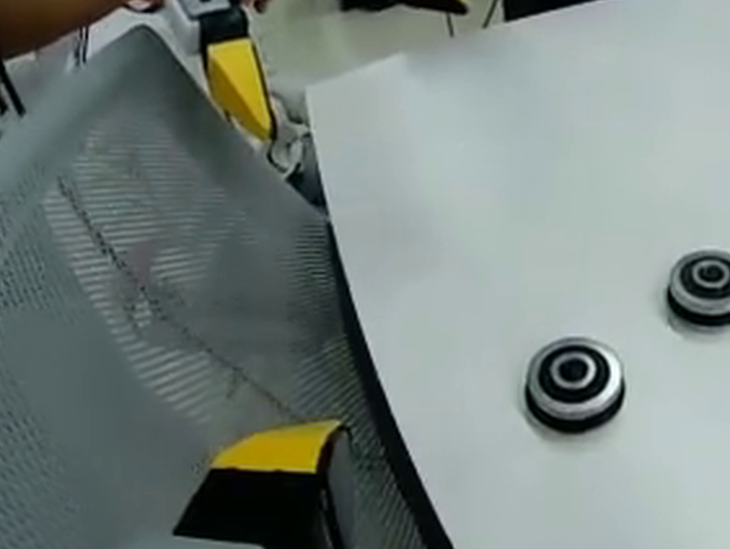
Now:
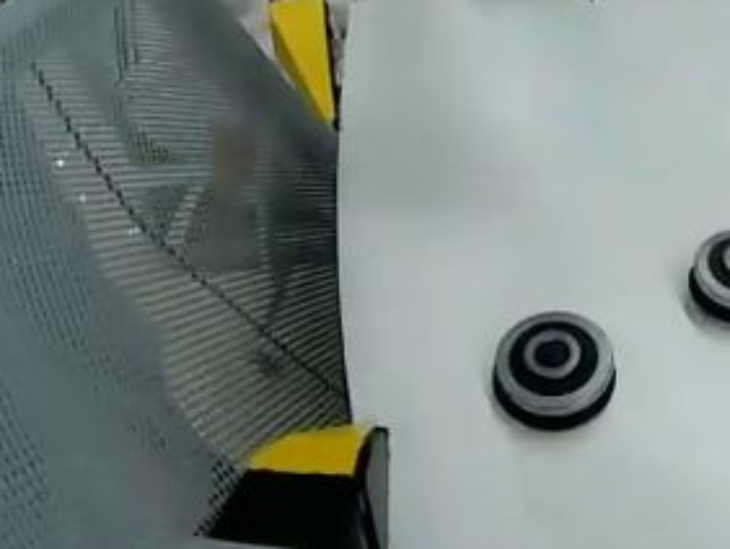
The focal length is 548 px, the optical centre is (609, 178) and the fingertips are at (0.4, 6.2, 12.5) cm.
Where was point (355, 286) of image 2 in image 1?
[378, 338]
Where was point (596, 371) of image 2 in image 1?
[609, 380]
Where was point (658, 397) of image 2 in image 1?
[657, 395]
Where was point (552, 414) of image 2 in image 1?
[576, 418]
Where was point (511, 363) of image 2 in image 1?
[540, 381]
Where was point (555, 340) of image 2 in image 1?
[573, 359]
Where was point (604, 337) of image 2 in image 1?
[611, 353]
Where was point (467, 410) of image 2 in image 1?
[503, 421]
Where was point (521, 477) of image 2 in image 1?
[560, 471]
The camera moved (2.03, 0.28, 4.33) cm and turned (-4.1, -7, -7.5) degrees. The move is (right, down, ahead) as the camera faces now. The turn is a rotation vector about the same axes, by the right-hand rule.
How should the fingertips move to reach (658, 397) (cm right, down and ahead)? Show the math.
In image 1: (657, 395)
Lens distortion: small
With the camera's turn undone = (657, 395) rotated by (4.1, 7, 7.5) degrees = (697, 362)
Shift in x = 697 - 658 = 39 px
Pixels from centre = 697 - 609 = 88 px
Depth = (focal length · move right - pixels from centre · move ahead) / shift = (548 · 2.03 - 88 · 4.33) / 39 = (1112.44 - 381.04) / 39 = 731.4 / 39 = 18.8 cm
Right of the camera ≈ 1.8 cm
Down from the camera ≈ 8.0 cm
From the fingertips = (right, down, depth) - fingertips = (1.8, 8.0, 18.8) - (0.4, 6.2, 12.5) = (1.4, 1.8, 6.3) cm
Between the fingers? no
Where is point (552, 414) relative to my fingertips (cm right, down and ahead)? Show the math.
In image 1: (576, 418)
Lens distortion: significant, but it mostly cancels in the depth
With the camera's turn undone = (576, 418) rotated by (4.1, 7, 7.5) degrees = (615, 370)
Shift in x = 615 - 552 = 63 px
Pixels from centre = 615 - 609 = 6 px
Depth = (focal length · move right - pixels from centre · move ahead) / shift = (548 · 2.03 - 6 · 4.33) / 63 = (1112.44 - 25.98) / 63 = 1086.46 / 63 = 17.2 cm
Right of the camera ≈ -1.9 cm
Down from the camera ≈ 7.9 cm
From the fingertips = (right, down, depth) - fingertips = (-1.9, 7.9, 17.2) - (0.4, 6.2, 12.5) = (-2.3, 1.7, 4.7) cm
Between the fingers? no
